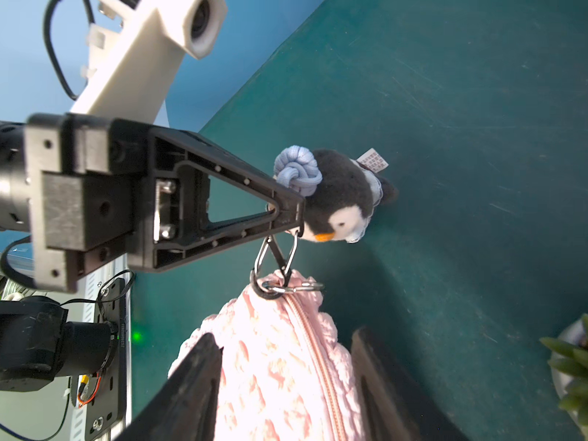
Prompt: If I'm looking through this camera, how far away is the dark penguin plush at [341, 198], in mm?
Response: roughly 163 mm

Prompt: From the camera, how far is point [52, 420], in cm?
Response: roughly 38.5 cm

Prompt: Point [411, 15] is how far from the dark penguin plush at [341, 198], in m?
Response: roughly 0.309 m

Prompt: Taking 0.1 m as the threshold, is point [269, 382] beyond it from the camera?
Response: yes

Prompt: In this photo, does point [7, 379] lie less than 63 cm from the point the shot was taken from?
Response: yes

